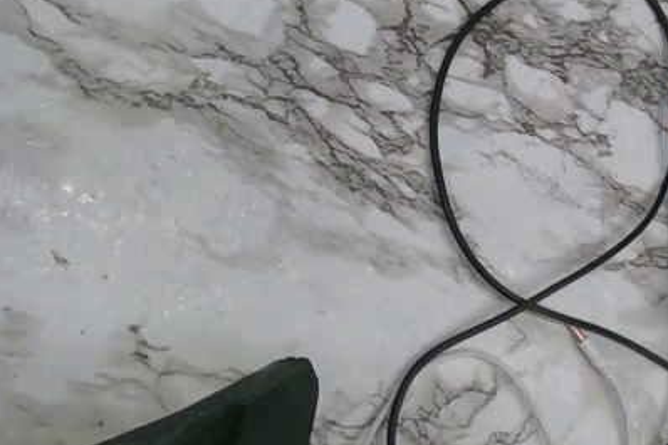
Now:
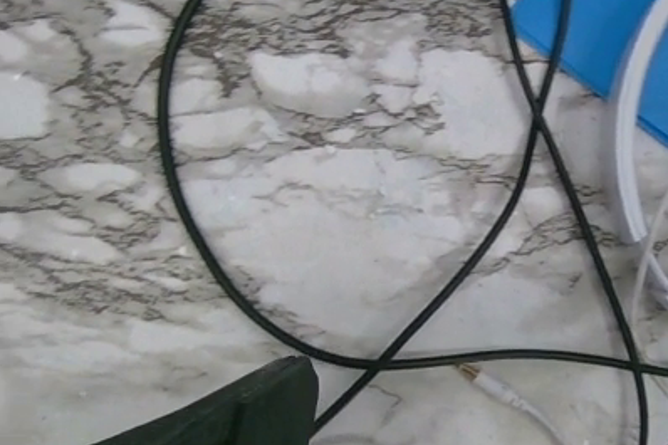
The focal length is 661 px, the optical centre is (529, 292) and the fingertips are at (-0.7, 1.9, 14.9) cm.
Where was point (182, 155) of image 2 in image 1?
[443, 104]
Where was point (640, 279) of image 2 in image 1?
out of view
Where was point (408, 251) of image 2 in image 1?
[563, 231]
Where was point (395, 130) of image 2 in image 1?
[580, 144]
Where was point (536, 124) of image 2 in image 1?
out of view
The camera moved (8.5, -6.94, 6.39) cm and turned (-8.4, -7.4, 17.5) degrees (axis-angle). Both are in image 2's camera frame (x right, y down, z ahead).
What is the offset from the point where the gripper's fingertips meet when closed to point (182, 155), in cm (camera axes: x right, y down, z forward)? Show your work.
Same point in image 1: (443, 104)
Lens distortion: small
Corrected for the turn = (443, 104) rotated by (8.4, 7.4, -17.5) degrees = (456, 22)
Parallax in x = 456 − 182 = 274 px
Pixels from centre = 456 − 529 = -73 px
Depth = (focal length × move right − pixels from centre × move ahead) / parallax = (661 × 8.5 − (-73) × 6.39) / 274 = (5618.5 − (-466.47)) / 274 = 6084.97 / 274 = 22.2 cm
Right of the camera = (x − centre x) × depth / focal length = (182 − 529) × 22.2 / 661 = -11.7 cm
Down from the camera = (y − centre y) × depth / focal length = (155 − 292) × 22.2 / 661 = -4.6 cm
From the fingertips = (right, down, depth) − fingertips = (-11.7, -4.6, 22.2) − (-0.7, 1.9, 14.9) = (-11.0, -6.5, 7.3) cm
Between the fingers? no
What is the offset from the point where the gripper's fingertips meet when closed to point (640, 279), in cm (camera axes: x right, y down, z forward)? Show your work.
Same point in image 1: out of view, so can't triangulate
Depth by eye ≈ 25.8 cm
Right of the camera = (x − centre x) × depth / focal length = (640 − 529) × 25.8 / 661 = 4.3 cm
Down from the camera = (y − centre y) × depth / focal length = (279 − 292) × 25.8 / 661 = -0.5 cm
From the fingertips = (right, down, depth) − fingertips = (4.3, -0.5, 25.8) − (-0.7, 1.9, 14.9) = (5.0, -2.4, 10.9) cm
Between the fingers? no
